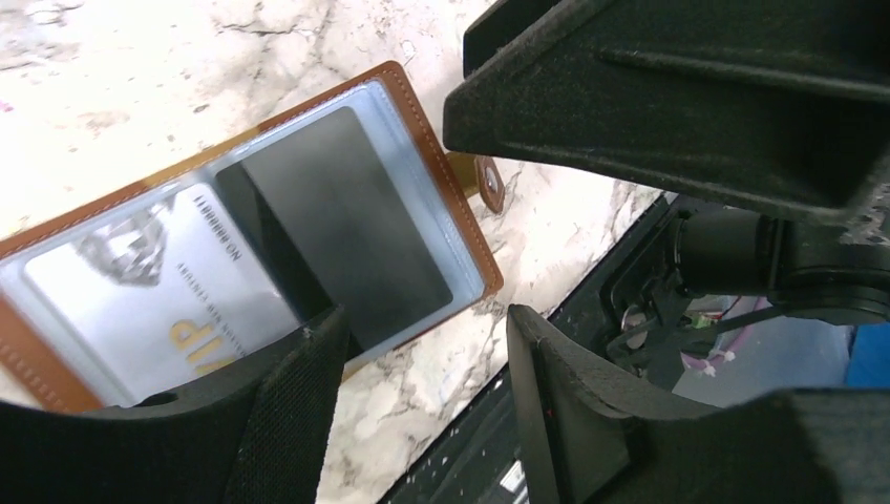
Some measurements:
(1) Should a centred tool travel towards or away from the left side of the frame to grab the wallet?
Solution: towards
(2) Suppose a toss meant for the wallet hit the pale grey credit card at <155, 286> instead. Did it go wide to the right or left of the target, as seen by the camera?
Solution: left
